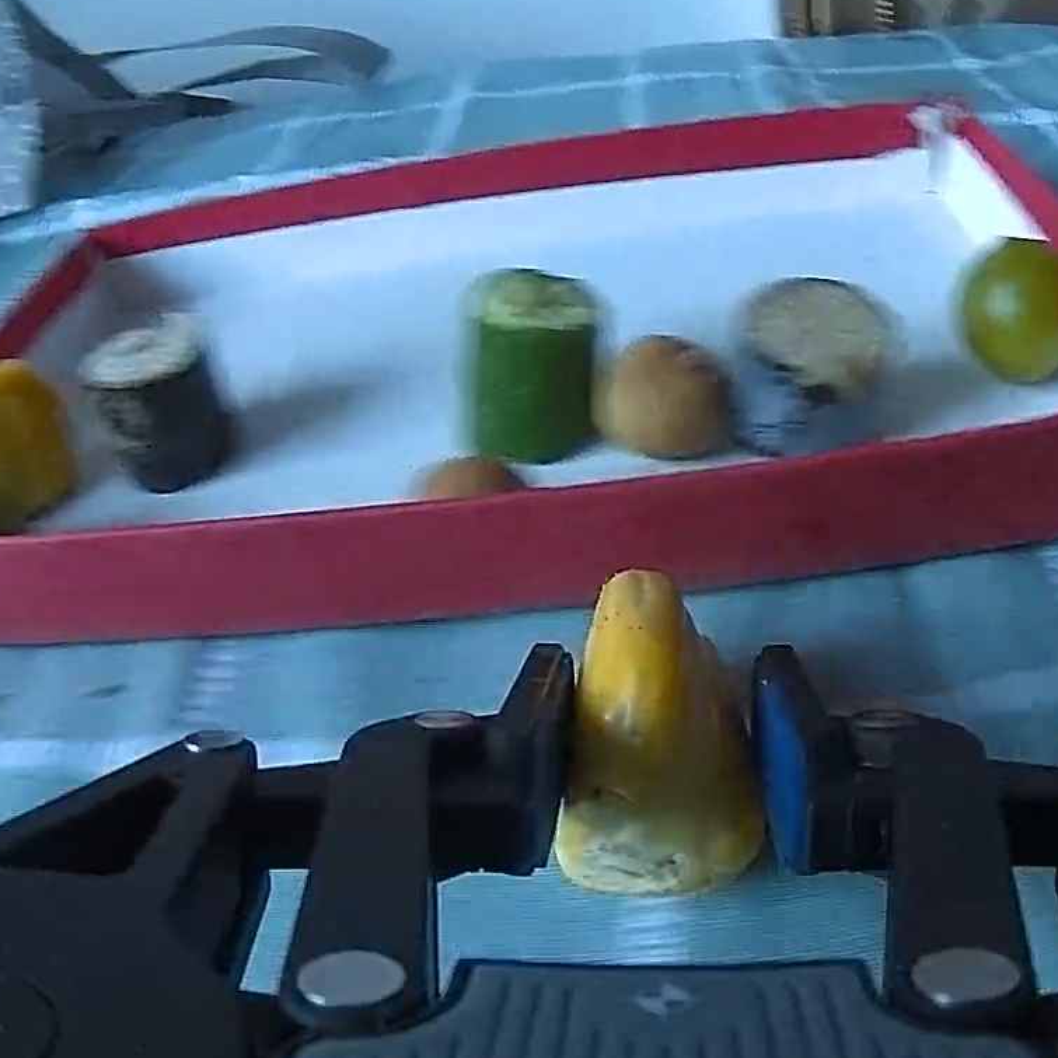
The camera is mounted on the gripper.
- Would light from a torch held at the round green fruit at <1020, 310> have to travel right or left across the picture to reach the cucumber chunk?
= left
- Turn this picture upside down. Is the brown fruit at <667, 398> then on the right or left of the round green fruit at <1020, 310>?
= right
